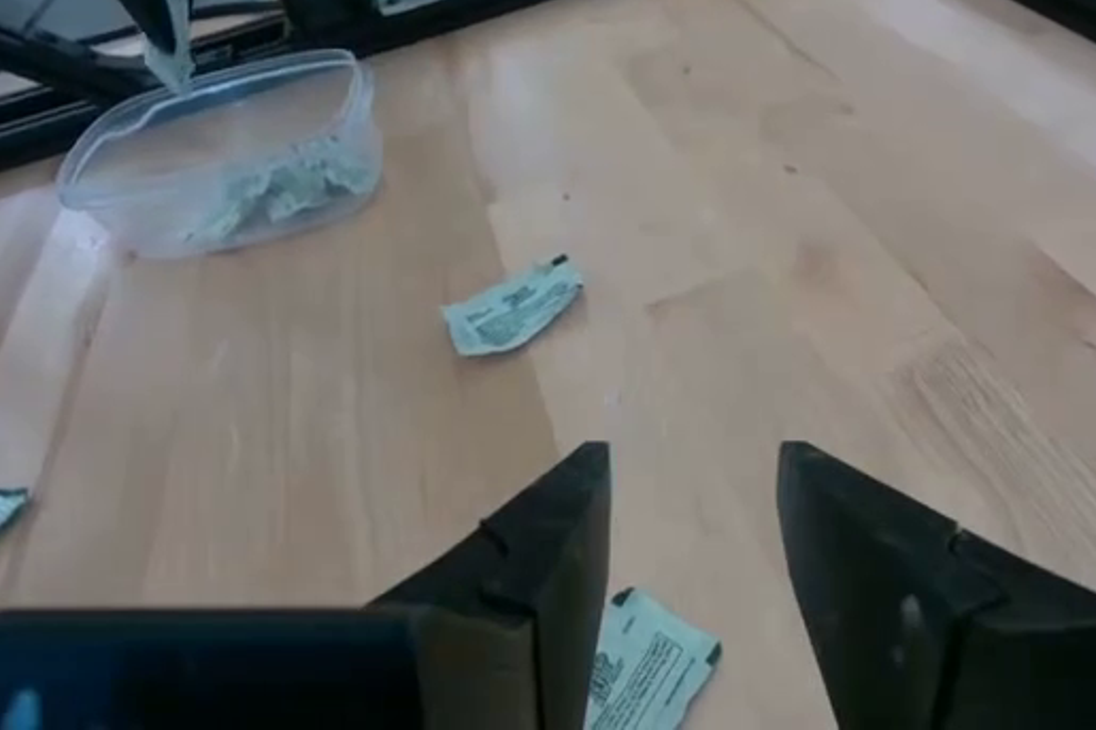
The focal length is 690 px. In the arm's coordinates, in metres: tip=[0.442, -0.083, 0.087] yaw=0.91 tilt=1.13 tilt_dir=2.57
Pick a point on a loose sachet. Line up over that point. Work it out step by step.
Loose sachet: at (648, 662)
Going straight down, the gripper lands at: (734, 674)
Error right in the image ≈ -0.022 m
Error up in the image ≈ 0.003 m
Image right, in the arm's axes = (cos(yaw), sin(yaw)) = (cos(0.91), sin(0.91)) = (0.614, 0.790)
Image up, in the arm's axes = (-sin(yaw), cos(yaw)) = (-0.790, 0.614)
Move = error right · image right + error up · image up = -0.022 · (0.614, 0.790) + 0.003 · (-0.790, 0.614) = (-0.016, -0.016) m
Target = tip + move = (0.442, -0.083) + (-0.016, -0.016) = (0.426, -0.099) m
Length of the move = √((-0.016)² + (-0.016)²) = 0.023 m
Already lined up (within 0.02 m)? 0.023 ≥ 0.02, so no
